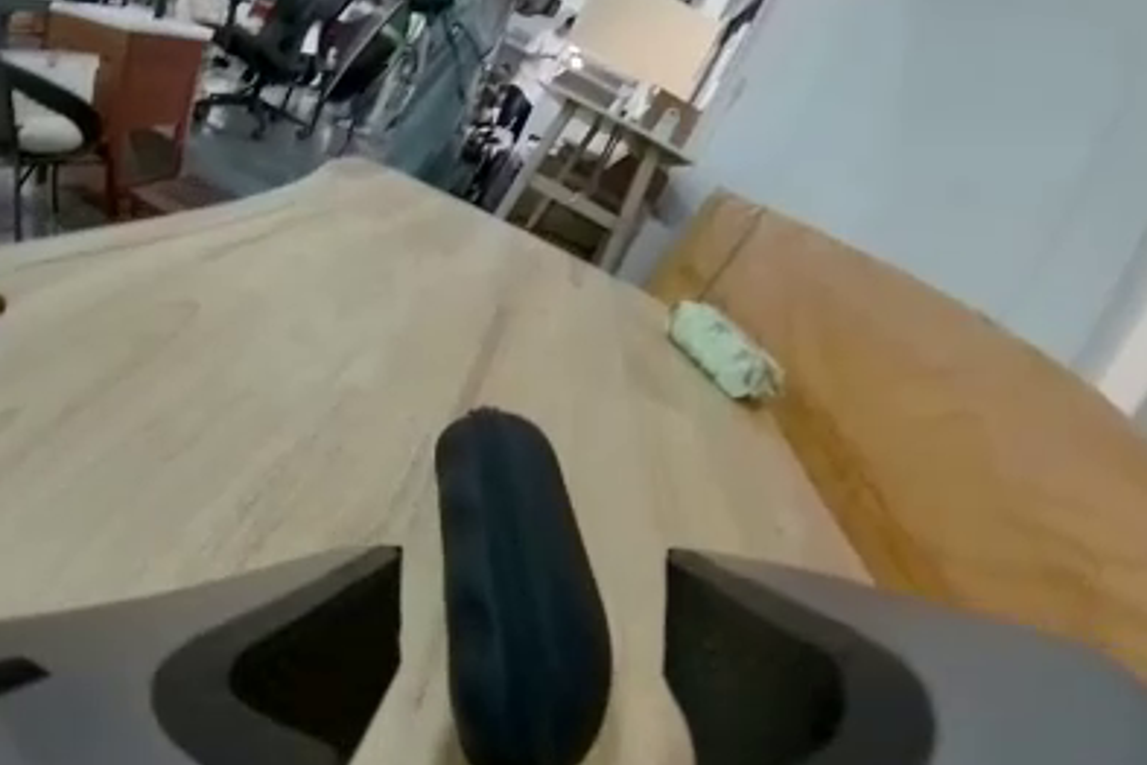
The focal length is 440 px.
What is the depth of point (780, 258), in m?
0.780
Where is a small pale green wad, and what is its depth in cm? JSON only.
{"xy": [722, 351], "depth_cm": 53.0}
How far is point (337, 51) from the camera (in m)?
2.020
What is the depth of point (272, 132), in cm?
214.4
